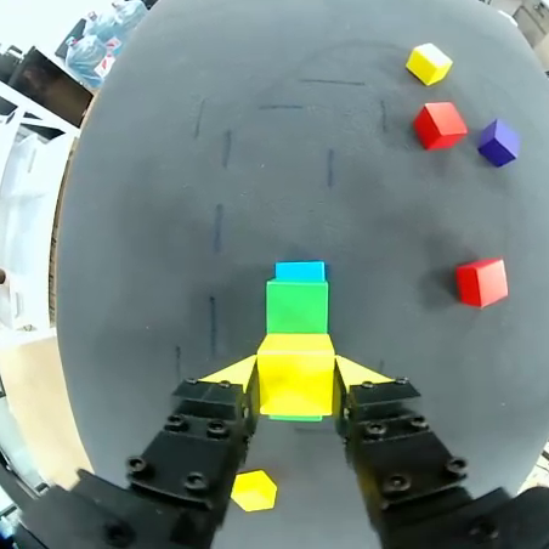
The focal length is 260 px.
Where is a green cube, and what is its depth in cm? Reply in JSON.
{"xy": [296, 305], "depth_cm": 12.4}
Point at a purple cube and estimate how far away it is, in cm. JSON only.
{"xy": [498, 145], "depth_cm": 15.2}
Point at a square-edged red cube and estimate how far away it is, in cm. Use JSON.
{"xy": [482, 284], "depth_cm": 14.7}
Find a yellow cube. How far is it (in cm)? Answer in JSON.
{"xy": [428, 63], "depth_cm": 15.7}
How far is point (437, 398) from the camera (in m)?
0.173
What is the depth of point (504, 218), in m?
0.175
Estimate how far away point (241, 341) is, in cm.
18.4
